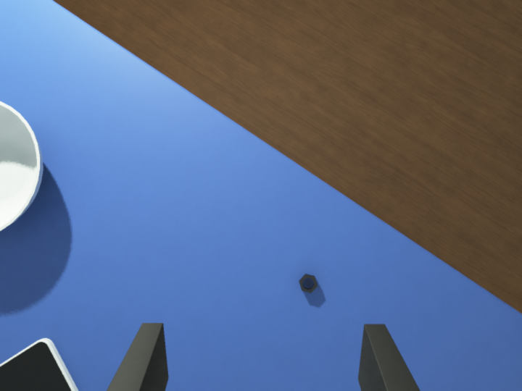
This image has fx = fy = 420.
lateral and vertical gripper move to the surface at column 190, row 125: 8 cm to the left, 0 cm up
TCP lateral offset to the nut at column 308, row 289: 4 cm to the right
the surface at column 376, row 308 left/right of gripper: Right
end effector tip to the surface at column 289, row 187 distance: 30 cm
